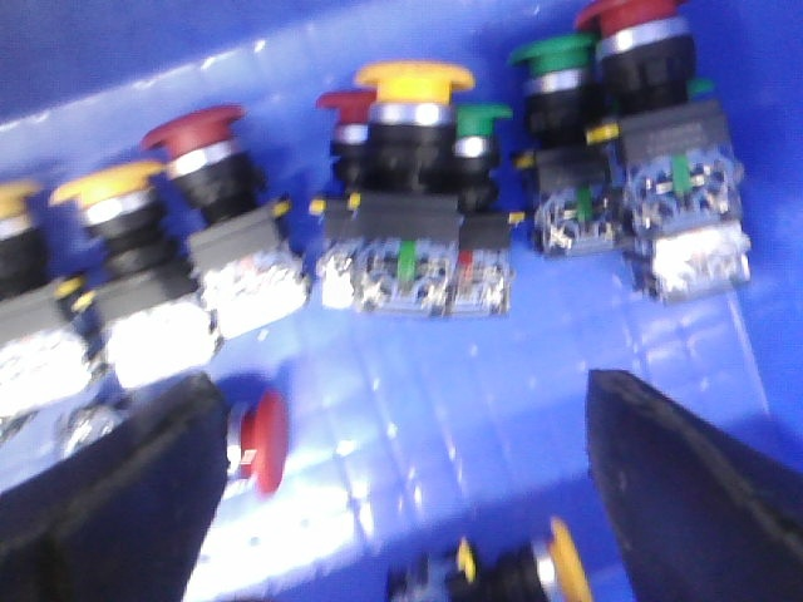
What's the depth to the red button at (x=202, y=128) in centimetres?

About 21.3 cm.

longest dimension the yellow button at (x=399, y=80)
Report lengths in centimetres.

About 3.7 cm.

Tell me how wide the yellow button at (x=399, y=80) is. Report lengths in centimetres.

About 1.2 cm.

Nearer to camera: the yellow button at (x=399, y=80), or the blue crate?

The yellow button.

